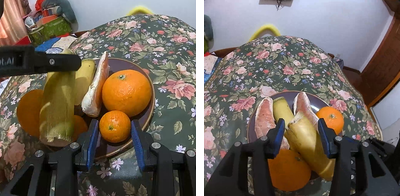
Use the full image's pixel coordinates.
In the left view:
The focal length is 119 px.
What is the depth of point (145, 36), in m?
0.38
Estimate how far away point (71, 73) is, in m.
0.12
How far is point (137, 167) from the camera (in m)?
0.11
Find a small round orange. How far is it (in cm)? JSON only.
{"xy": [114, 126], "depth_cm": 10.8}
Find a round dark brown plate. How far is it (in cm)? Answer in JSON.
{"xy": [146, 114], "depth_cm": 13.7}
